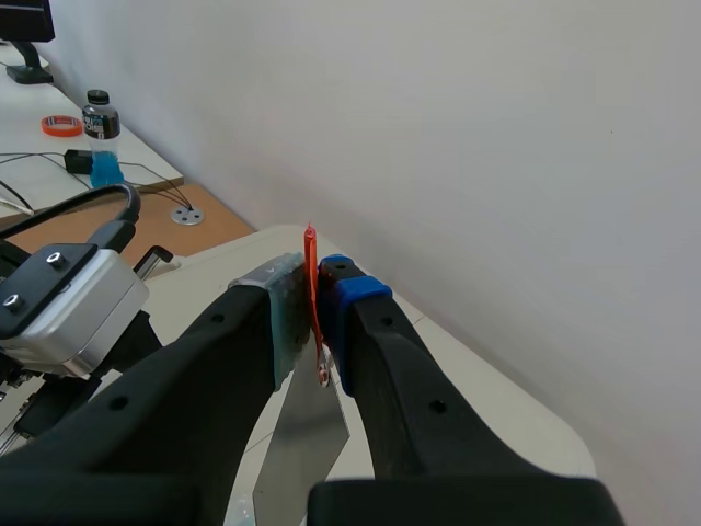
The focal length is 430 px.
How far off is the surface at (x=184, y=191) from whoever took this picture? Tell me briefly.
I'd say 1.099 m.
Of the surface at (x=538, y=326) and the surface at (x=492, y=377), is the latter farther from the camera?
no
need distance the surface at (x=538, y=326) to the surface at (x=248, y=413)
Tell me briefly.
Somewhere around 0.660 m.
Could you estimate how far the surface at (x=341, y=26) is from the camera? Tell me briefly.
That's 0.697 m.
